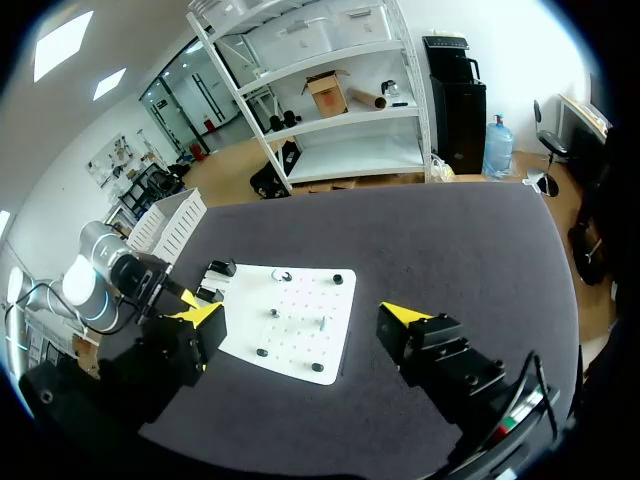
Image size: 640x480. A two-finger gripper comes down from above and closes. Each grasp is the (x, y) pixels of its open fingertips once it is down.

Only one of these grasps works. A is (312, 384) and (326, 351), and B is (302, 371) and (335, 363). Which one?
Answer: A

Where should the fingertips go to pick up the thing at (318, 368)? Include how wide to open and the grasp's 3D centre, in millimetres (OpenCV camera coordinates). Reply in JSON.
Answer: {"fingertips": [[315, 379], [321, 355]], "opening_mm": 32, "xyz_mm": [13, 160, 216]}

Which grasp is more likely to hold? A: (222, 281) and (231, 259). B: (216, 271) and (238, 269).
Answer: A

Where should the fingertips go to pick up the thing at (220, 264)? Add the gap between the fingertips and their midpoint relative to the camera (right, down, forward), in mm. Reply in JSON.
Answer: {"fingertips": [[222, 284], [230, 257]], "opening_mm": 59, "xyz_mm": [-151, 70, 372]}

